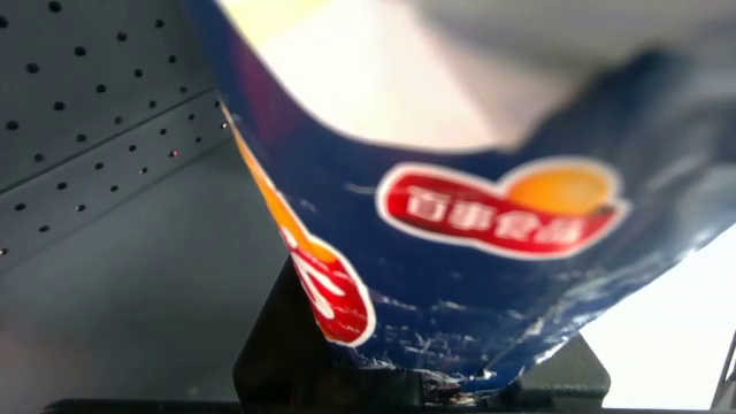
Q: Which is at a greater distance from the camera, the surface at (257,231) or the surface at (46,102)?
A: surface at (257,231)
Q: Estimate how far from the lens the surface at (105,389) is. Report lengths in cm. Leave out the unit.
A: 21.6
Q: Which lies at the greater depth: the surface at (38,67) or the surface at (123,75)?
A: surface at (123,75)
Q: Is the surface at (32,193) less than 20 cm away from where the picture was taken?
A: No.
